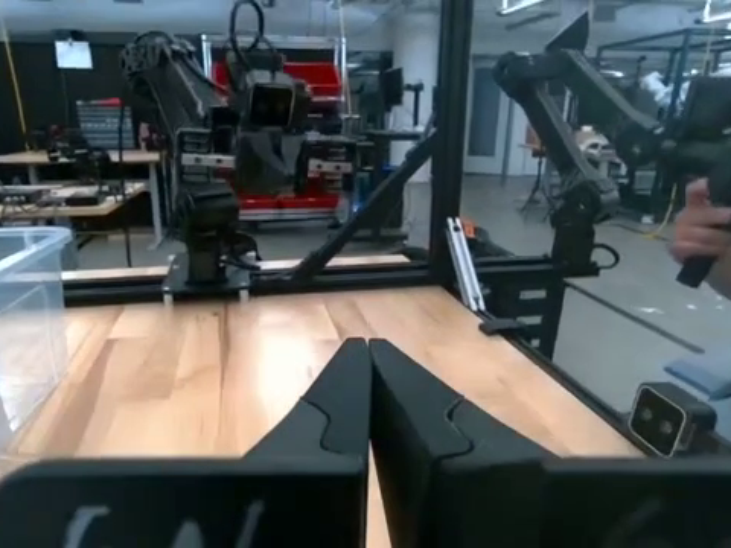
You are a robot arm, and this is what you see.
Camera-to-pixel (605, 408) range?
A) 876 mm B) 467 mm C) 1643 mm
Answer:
B)
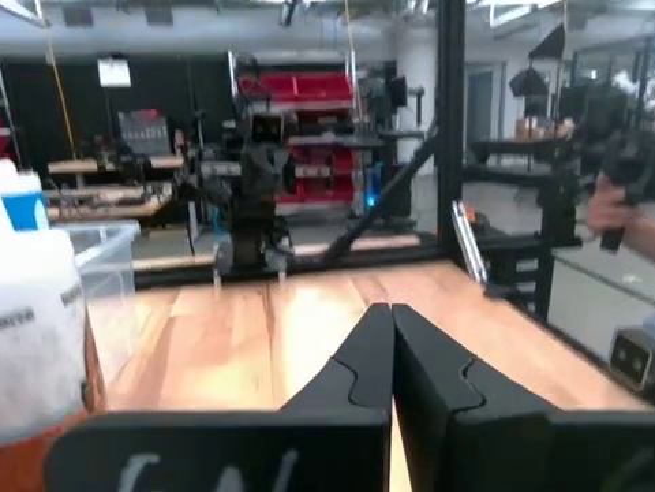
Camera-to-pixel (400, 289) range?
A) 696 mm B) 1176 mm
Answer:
A)
